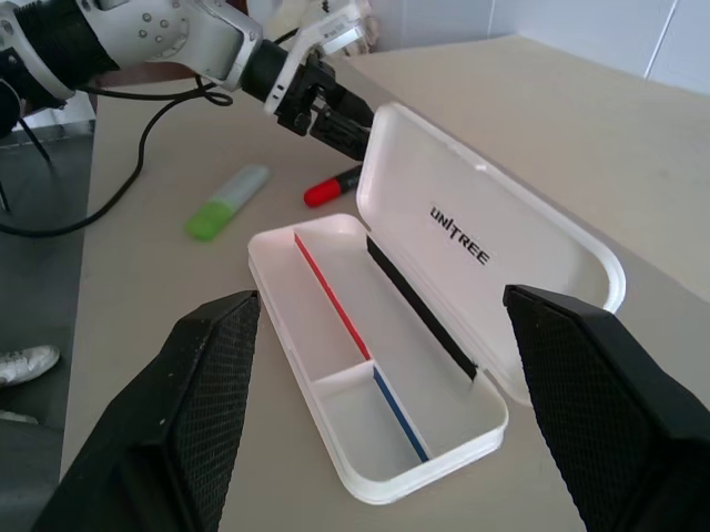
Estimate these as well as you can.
the point at (318, 474) depth value (millimetres) ... 202
the point at (247, 24) farther than the point at (414, 502) by (millimetres) ... 135
Euclidean the point at (31, 367)–the point at (247, 24) (millimetres) ... 1075
distant one of the point at (191, 290), the point at (438, 443) ... point at (191, 290)
the point at (438, 443) to the point at (191, 290) straight line (millimetres) ... 188
range to the point at (253, 303) (millimetres) ... 98
3D dist the point at (318, 474) to the point at (414, 502) (millimetres) ... 44
depth of the point at (31, 367) (millimetres) ... 1038
